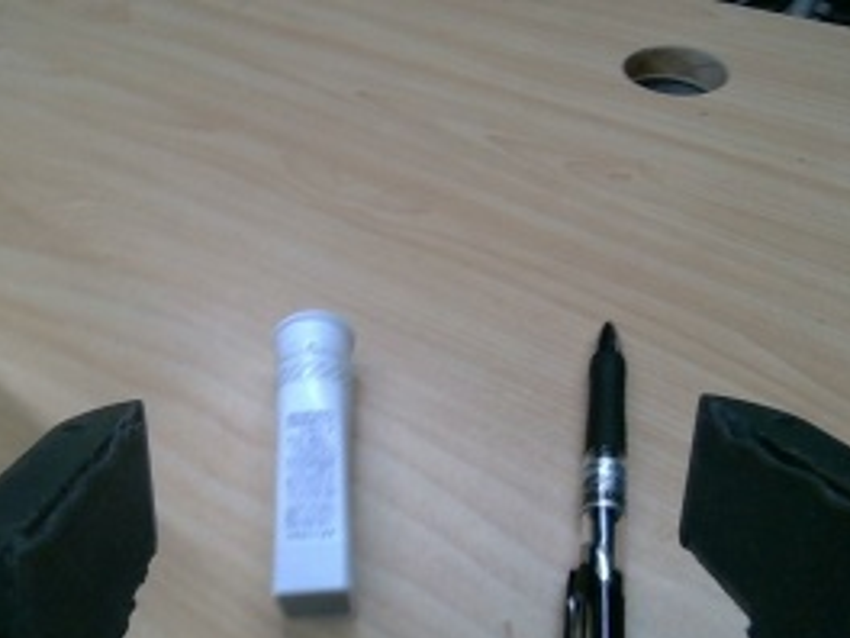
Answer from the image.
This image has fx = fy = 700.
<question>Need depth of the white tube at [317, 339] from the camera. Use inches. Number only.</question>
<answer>8.3</answer>
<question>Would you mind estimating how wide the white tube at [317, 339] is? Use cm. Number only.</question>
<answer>1.9</answer>
